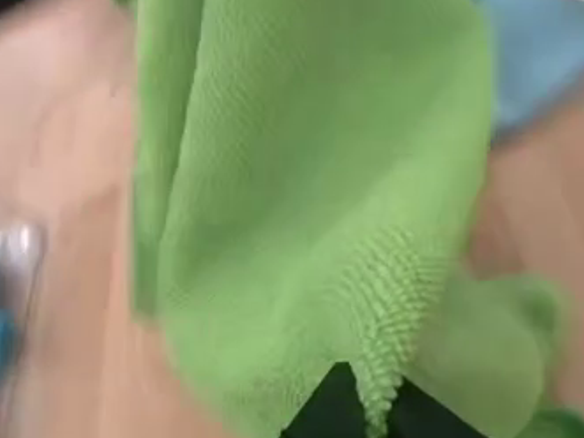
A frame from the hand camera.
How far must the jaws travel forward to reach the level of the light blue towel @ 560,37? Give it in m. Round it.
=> 0.17
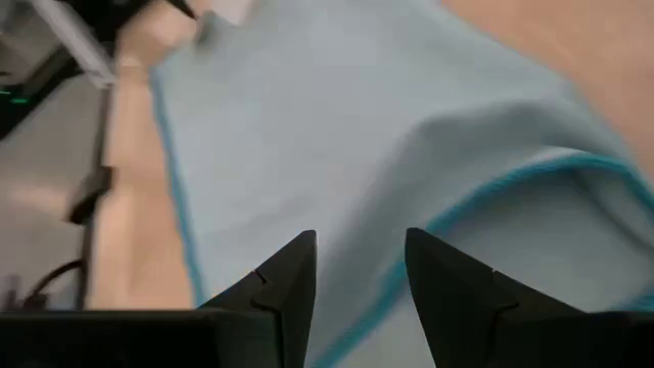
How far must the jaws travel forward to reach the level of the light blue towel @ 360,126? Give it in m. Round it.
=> 0.08
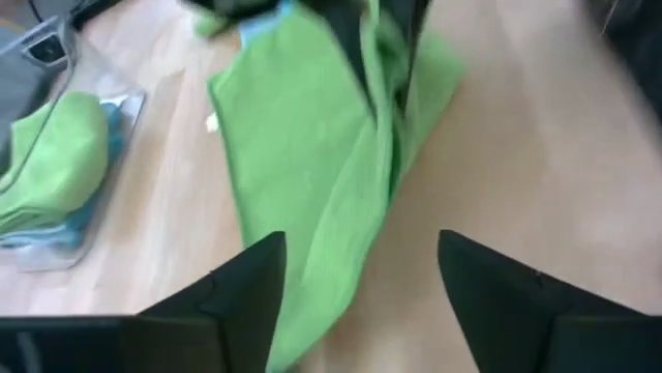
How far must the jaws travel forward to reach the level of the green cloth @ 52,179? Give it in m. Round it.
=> 0.22
